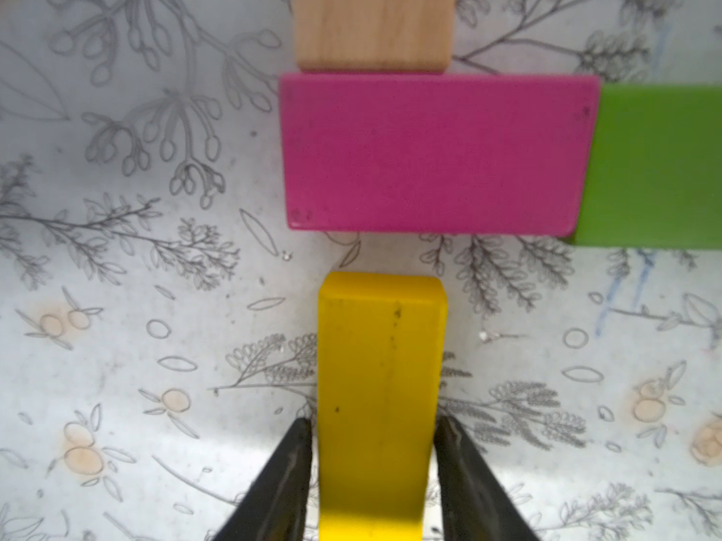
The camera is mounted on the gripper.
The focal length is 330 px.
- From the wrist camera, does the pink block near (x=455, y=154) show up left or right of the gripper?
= right
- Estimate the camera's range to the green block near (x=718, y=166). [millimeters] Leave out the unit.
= 63
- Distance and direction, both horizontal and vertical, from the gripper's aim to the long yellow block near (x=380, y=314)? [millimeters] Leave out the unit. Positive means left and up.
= [-1, 41]
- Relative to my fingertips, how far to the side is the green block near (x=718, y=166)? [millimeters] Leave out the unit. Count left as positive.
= -66
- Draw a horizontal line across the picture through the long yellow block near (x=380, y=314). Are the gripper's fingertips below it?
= yes
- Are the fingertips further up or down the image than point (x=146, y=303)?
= down
